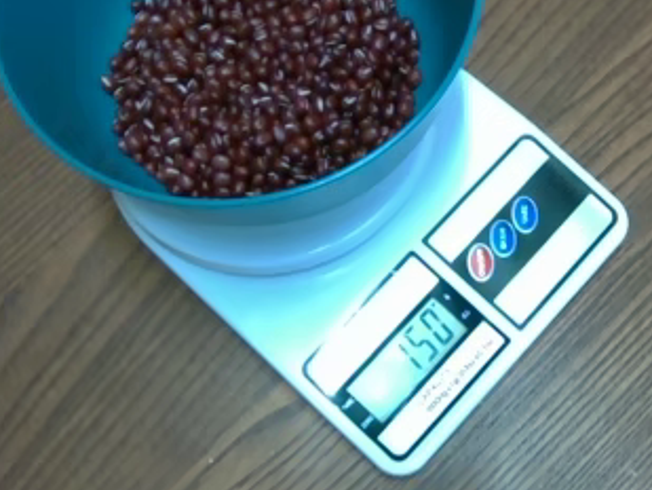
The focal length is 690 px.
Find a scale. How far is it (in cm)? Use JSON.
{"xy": [393, 294], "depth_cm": 28.2}
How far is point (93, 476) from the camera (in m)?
0.287
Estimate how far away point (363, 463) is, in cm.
28.6
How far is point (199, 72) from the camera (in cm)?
27.0
